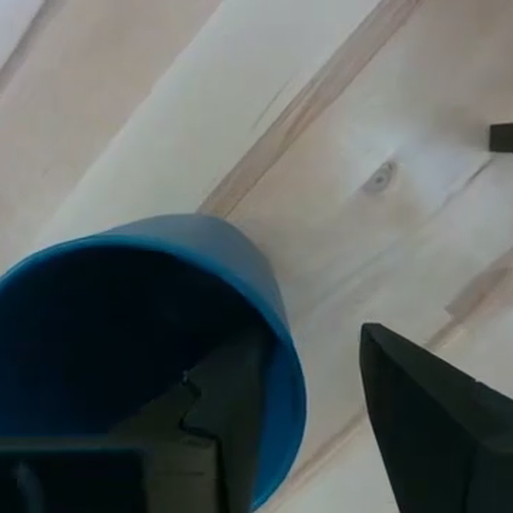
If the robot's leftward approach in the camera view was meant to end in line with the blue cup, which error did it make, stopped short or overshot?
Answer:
stopped short
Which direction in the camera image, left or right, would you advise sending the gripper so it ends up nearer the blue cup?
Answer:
left
